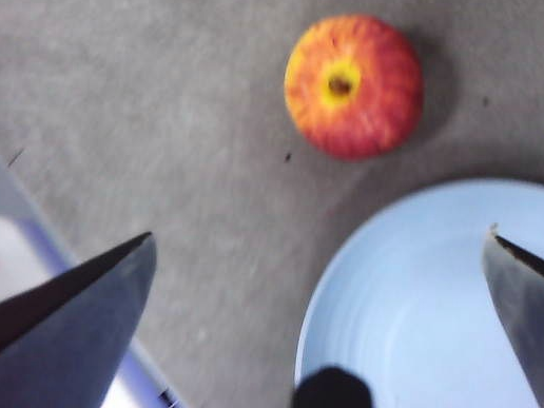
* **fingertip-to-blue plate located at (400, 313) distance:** 14.5 centimeters
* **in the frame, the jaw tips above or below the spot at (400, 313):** above
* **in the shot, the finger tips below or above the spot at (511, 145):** below
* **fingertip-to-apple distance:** 10.4 centimeters
